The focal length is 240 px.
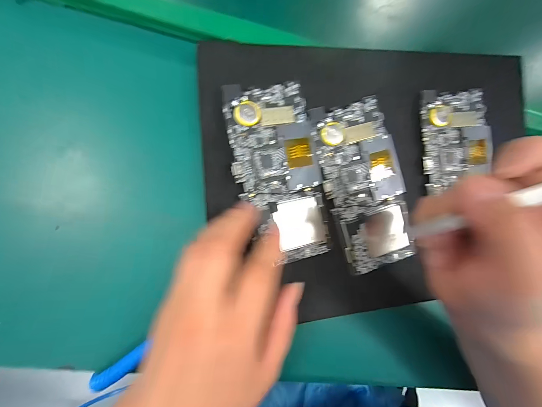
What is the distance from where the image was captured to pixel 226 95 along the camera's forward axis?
0.674 ft

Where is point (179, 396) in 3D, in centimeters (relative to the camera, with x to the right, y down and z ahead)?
(-5.0, 10.7, 13.5)

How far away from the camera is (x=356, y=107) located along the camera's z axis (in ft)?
0.75

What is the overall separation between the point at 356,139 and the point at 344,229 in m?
0.08

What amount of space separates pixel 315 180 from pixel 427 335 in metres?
0.19

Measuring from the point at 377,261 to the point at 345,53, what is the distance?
30.7 cm

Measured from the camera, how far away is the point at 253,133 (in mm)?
208

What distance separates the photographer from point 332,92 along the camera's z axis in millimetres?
392

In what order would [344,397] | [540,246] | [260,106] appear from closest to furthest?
[540,246]
[260,106]
[344,397]

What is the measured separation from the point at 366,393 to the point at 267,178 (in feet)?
0.86

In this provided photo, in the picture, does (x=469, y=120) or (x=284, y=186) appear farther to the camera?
(x=469, y=120)

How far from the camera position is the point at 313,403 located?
0.861 ft

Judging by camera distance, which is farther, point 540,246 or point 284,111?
point 284,111

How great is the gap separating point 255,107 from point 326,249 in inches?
5.51

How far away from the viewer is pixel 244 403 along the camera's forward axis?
14.7 centimetres

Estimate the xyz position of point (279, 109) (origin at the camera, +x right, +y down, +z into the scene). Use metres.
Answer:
(0.007, -0.082, 0.211)

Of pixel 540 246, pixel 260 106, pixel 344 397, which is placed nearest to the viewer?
pixel 540 246

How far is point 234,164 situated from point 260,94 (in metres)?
0.07

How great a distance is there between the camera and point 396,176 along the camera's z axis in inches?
9.00

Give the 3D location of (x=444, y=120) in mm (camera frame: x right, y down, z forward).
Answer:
(171, -82, 240)

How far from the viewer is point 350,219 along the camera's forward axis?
0.739ft

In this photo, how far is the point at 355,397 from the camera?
0.878 feet
